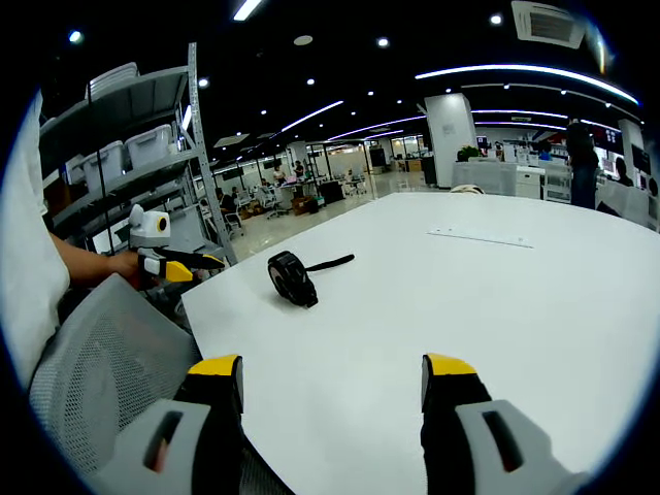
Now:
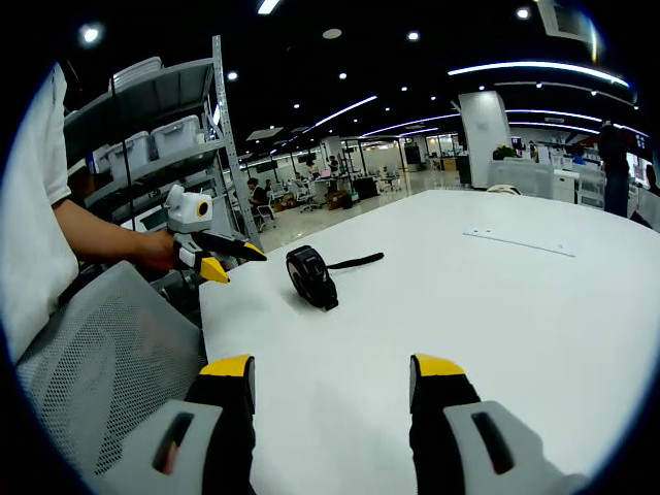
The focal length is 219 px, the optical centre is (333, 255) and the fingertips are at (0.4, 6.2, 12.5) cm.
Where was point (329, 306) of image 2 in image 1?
[310, 304]
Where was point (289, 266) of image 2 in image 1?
[271, 270]
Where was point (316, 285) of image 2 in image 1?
[297, 285]
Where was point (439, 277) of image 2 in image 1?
[408, 274]
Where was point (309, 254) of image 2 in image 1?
[290, 258]
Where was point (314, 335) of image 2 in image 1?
[297, 334]
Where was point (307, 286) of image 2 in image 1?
[290, 287]
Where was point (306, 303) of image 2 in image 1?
[289, 303]
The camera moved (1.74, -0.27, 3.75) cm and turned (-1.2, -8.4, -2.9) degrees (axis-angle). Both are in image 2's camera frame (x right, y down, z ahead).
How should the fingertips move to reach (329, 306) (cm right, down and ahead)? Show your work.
Same point in image 1: (310, 304)
Lens distortion: small
With the camera's turn undone = (310, 304) rotated by (1.2, 8.4, 2.9) degrees = (340, 299)
Disparity in x = 340 - 329 = 11 px
Pixels from centre = 340 - 333 = 7 px
Depth = (focal length * move right - pixels from centre * move ahead) / disparity = (219 * 1.74 - 7 * 3.75) / 11 = (381.06 - 26.25) / 11 = 354.81 / 11 = 32.3 cm
Right of the camera: about -0.6 cm
Down from the camera: about 7.7 cm
Offset = (right, down, depth) - fingertips = (-0.6, 7.7, 32.3) - (0.4, 6.2, 12.5) = (-1.0, 1.5, 19.8) cm
Would closing now pinch that exact spot? no
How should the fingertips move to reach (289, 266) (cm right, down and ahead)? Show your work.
Same point in image 1: (271, 270)
Lens distortion: too large to triangulate
Depth by eye: about 36.2 cm
Right of the camera: about -7.4 cm
Down from the camera: about 1.9 cm
Offset = (right, down, depth) - fingertips = (-7.4, 1.9, 36.2) - (0.4, 6.2, 12.5) = (-7.8, -4.3, 23.7) cm
Would closing now pinch that exact spot? no
